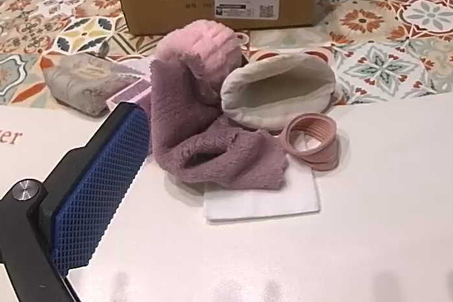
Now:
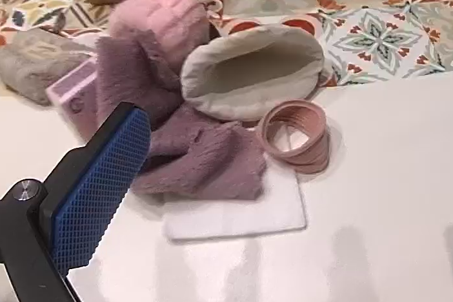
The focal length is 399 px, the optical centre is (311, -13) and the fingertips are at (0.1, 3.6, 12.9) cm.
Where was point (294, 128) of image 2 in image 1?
[310, 136]
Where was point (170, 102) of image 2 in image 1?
[209, 114]
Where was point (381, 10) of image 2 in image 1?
[384, 44]
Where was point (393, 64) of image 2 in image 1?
[393, 88]
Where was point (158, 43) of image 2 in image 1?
[203, 65]
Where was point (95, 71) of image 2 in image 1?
[149, 87]
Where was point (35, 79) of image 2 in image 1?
[89, 94]
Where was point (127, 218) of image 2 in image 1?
[172, 204]
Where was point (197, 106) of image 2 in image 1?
[233, 116]
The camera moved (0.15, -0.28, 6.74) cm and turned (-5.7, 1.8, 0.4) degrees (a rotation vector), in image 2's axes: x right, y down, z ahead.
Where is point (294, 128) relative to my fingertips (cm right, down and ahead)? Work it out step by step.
In image 1: (310, 136)
Lens distortion: too large to triangulate
Depth by eye: about 25.3 cm
Right of the camera: about -1.2 cm
Down from the camera: about 9.3 cm
Offset = (right, down, depth) - fingertips = (-1.2, 9.3, 25.3) - (0.1, 3.6, 12.9) = (-1.3, 5.7, 12.4) cm
Would closing now pinch that exact spot? no
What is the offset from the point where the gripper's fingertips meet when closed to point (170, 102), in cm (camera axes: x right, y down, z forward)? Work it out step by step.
In image 1: (209, 114)
Lens distortion: too large to triangulate
Depth by eye: about 24.9 cm
Right of the camera: about -9.6 cm
Down from the camera: about 7.7 cm
Offset = (right, down, depth) - fingertips = (-9.6, 7.7, 24.9) - (0.1, 3.6, 12.9) = (-9.7, 4.1, 12.0) cm
Would closing now pinch that exact spot? no
